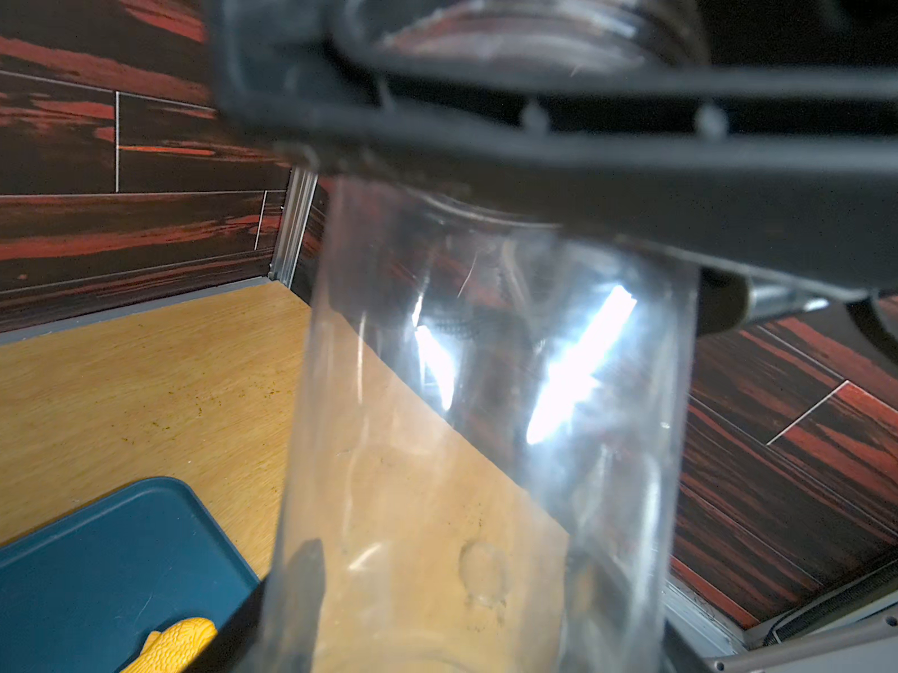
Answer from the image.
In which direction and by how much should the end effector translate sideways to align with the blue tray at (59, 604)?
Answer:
left by 29.6 cm
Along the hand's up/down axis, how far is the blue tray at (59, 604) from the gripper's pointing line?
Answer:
down by 21.7 cm
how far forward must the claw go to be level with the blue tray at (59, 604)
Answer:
about 11.3 cm
